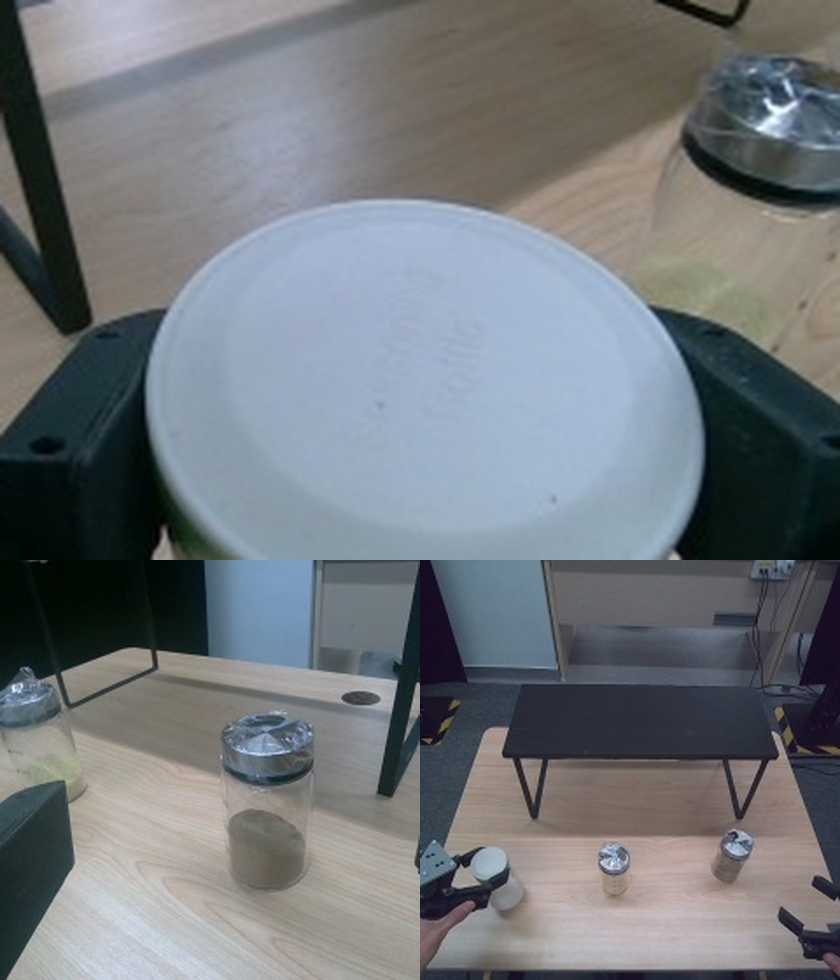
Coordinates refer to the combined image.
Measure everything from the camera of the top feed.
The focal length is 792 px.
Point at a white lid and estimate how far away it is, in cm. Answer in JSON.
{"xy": [423, 409], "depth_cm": 7.9}
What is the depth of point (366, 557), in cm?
6.9
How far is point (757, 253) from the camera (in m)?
0.279
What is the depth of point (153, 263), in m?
0.384
